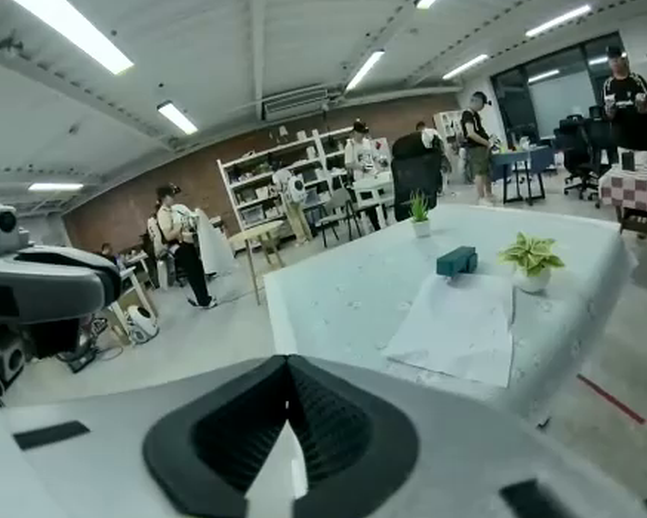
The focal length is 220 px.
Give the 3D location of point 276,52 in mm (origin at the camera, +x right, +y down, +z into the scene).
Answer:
(-540, -2890, 2352)

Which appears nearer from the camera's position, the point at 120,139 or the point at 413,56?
the point at 120,139

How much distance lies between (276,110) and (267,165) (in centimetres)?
112.8

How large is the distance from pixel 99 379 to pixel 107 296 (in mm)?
2629

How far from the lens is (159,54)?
4.718ft

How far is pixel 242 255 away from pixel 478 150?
173.79 inches

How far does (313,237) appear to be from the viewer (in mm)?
4184

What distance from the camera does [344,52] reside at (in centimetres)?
285.6

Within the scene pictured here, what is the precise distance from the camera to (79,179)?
281.7 cm

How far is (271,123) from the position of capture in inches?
167.25

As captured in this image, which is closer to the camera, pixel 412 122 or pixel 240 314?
pixel 240 314

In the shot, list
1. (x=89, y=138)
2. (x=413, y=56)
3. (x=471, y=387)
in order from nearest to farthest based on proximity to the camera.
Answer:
(x=471, y=387) → (x=89, y=138) → (x=413, y=56)

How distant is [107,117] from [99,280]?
3719 millimetres

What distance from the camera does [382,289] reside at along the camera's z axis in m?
0.447

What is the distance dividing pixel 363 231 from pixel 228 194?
279.2 centimetres

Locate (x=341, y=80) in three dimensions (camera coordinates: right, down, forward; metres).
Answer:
(0.495, -3.601, 3.813)

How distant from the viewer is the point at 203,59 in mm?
1901

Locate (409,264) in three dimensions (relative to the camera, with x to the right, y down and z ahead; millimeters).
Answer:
(200, 13, 516)

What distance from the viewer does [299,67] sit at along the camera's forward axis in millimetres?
2956

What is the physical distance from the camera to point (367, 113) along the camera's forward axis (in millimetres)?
4557

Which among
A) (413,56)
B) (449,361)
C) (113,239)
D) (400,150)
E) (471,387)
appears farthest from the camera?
(113,239)

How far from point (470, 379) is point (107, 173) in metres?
6.570

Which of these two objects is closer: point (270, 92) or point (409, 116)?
point (270, 92)
